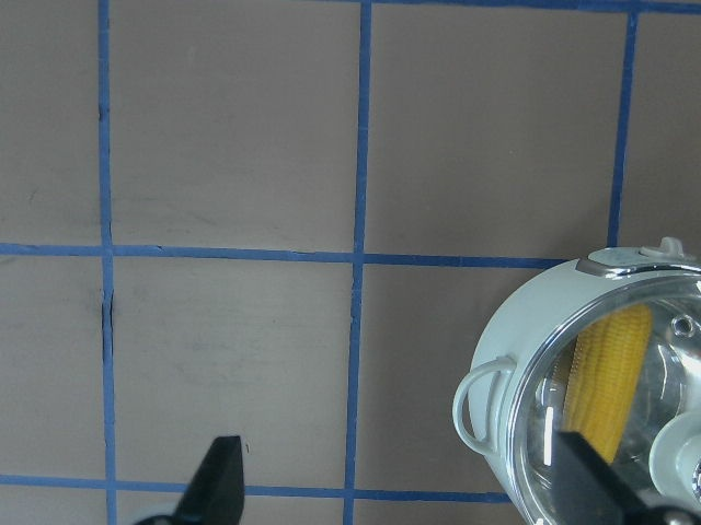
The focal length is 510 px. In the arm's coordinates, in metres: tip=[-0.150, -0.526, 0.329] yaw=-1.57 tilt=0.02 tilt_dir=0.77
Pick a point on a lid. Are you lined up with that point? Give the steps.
Lid: pixel (615, 377)
Spot straight below the gripper: (371, 292)
Offset right in the picture ≈ 0.188 m
Offset up in the picture ≈ -0.055 m
Picture right, in the arm's axes = (cos(yaw), sin(yaw)) = (cos(-1.57), sin(-1.57)) = (0.001, -1.000)
Picture up, in the arm's axes = (-sin(yaw), cos(yaw)) = (1.000, 0.001)
Move = offset right × picture right + offset up × picture up = 0.188 × (0.001, -1.000) + (-0.055) × (1.000, 0.001) = (-0.055, -0.188) m
Goal = tip + move = (-0.150, -0.526) + (-0.055, -0.188) = (-0.205, -0.714) m
Length of the move = √((-0.055)² + (-0.188)²) = 0.196 m
Lined up (within 0.02 m)? 0.196 ≥ 0.02, so no
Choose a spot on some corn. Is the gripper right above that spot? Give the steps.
Corn: pixel (611, 345)
Spot straight below the gripper: (371, 292)
Offset right in the picture ≈ 0.186 m
Offset up in the picture ≈ -0.029 m
Picture right, in the arm's axes = (cos(yaw), sin(yaw)) = (cos(-1.57), sin(-1.57)) = (0.001, -1.000)
Picture up, in the arm's axes = (-sin(yaw), cos(yaw)) = (1.000, 0.001)
Move = offset right × picture right + offset up × picture up = 0.186 × (0.001, -1.000) + (-0.029) × (1.000, 0.001) = (-0.029, -0.186) m
Goal = tip + move = (-0.150, -0.526) + (-0.029, -0.186) = (-0.179, -0.712) m
Length of the move = √((-0.029)² + (-0.186)²) = 0.188 m
Lined up (within 0.02 m)? 0.188 ≥ 0.02, so no
